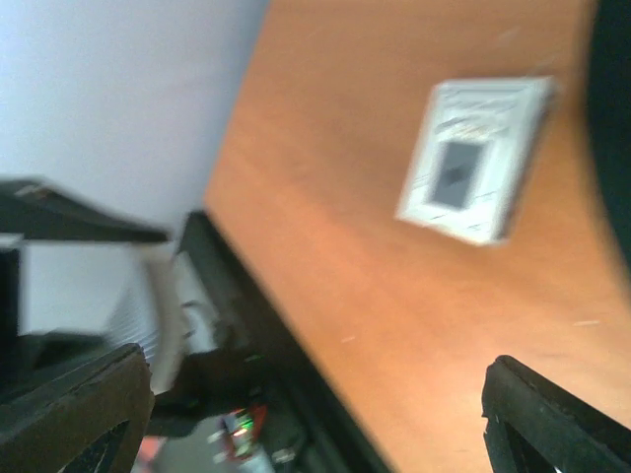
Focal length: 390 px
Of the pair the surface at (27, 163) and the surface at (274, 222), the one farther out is the surface at (27, 163).
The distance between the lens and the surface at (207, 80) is 52.6 cm.
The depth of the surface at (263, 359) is 38.9 cm.
